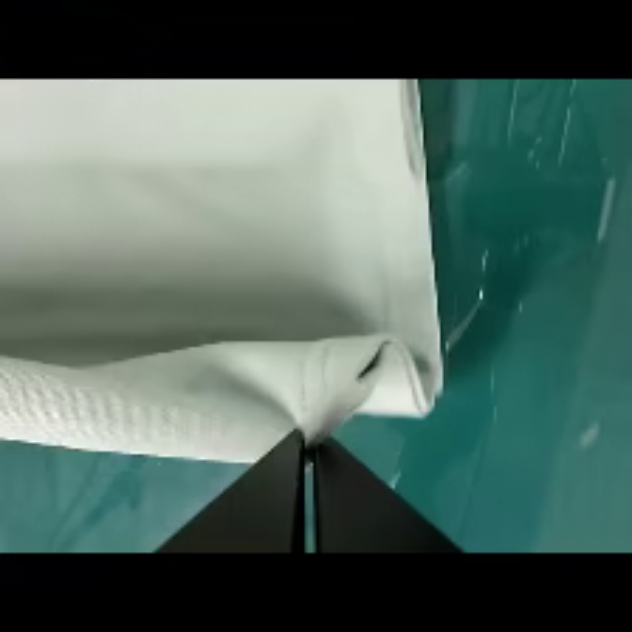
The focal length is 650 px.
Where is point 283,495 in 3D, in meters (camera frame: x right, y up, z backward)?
(0.002, -0.028, -0.126)

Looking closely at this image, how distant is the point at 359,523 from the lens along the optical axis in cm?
11.4

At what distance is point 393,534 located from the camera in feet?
0.358

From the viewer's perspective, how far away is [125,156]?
0.865 ft

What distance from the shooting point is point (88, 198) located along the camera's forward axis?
10.69 inches

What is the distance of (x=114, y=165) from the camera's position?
26.6cm

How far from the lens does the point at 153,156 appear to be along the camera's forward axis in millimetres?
260

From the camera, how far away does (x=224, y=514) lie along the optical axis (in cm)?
11.7

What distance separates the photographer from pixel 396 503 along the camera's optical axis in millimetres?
122

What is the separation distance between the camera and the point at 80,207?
0.896 ft
